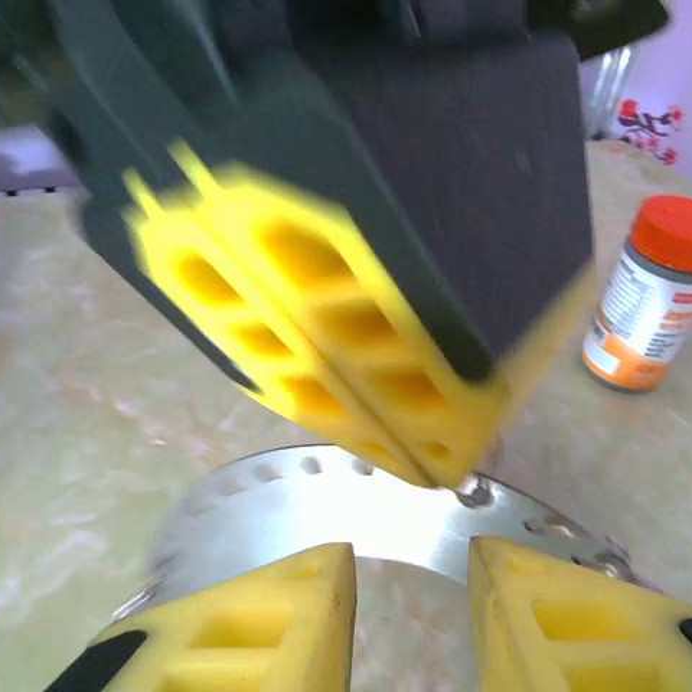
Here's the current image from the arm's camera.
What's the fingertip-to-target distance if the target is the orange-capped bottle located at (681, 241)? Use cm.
Approx. 24.9 cm.
